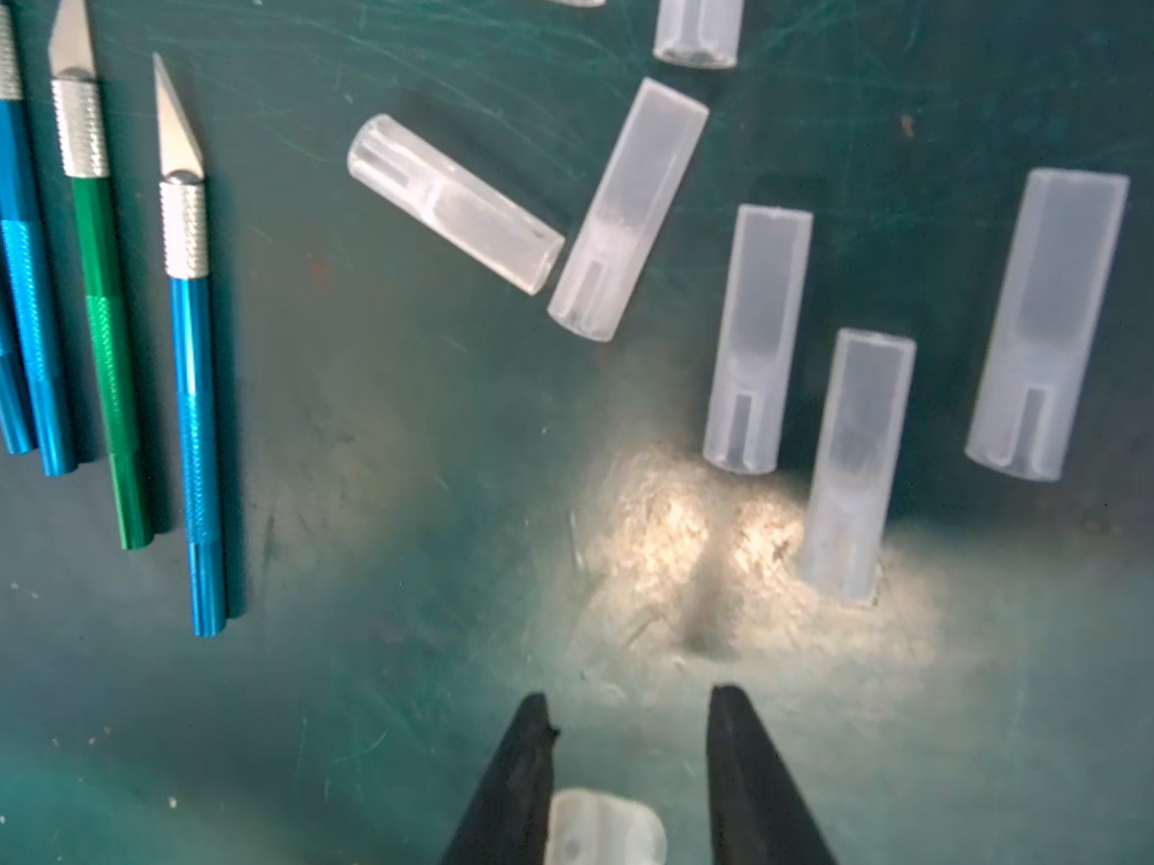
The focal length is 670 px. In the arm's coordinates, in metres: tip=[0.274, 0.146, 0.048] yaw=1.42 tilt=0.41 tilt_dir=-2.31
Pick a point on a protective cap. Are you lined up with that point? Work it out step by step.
Protective cap: at (602, 849)
Going straight down, the gripper lands at: (691, 586)
Gap right in the image ≈ -0.020 m
Gap up in the image ≈ -0.070 m
Image right, in the arm's axes = (cos(yaw), sin(yaw)) = (cos(1.42), sin(1.42)) = (0.150, 0.989)
Image up, in the arm's axes = (-sin(yaw), cos(yaw)) = (-0.989, 0.150)
Move = gap right × image right + gap up × image up = -0.020 × (0.150, 0.989) + (-0.070) × (-0.989, 0.150) = (0.066, -0.030) m
New position = tip + move = (0.274, 0.146) + (0.066, -0.030) = (0.340, 0.116) m
Length of the move = √(0.066² + (-0.030)²) = 0.072 m
Lined up (within 0.02 m)? 0.072 ≥ 0.02, so no
